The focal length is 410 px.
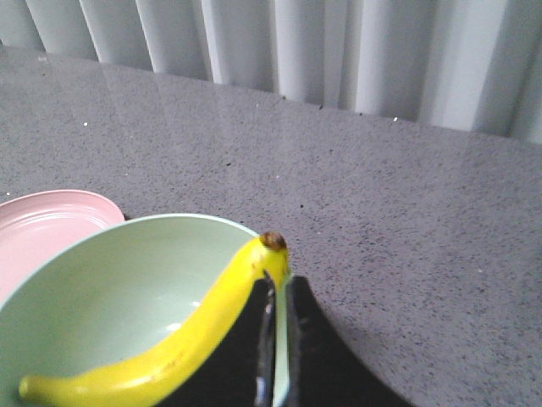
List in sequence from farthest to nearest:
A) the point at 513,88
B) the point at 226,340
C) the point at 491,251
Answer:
the point at 513,88 → the point at 491,251 → the point at 226,340

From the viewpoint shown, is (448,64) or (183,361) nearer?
(183,361)

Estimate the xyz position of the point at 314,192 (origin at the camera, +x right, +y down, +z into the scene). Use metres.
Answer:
(0.048, -0.002, 0.492)

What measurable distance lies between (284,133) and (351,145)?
101 mm

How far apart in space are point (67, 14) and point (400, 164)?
703 millimetres

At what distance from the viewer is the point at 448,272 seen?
1.276 feet

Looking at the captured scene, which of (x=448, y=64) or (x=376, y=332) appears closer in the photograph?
(x=376, y=332)

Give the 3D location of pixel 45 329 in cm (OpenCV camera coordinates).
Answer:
(-15.8, 9.3, 28.9)

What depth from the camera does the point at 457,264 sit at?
39.5 centimetres

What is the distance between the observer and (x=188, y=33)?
0.712 metres

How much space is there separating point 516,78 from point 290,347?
562 mm

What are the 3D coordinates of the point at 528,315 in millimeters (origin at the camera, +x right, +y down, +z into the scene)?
(212, 101, 348)

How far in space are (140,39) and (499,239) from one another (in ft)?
2.210

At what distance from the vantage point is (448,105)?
0.578 metres

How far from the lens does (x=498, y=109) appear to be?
1.821 feet

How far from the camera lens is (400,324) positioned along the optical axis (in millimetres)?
349

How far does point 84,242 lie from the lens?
0.304 meters

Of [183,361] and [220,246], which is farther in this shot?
[220,246]

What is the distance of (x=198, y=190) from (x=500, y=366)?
0.353 meters

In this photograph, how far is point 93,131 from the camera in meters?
0.641

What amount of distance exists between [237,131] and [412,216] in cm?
28.6

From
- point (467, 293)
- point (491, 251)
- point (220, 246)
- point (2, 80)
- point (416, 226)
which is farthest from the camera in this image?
point (2, 80)

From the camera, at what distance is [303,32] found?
0.605m
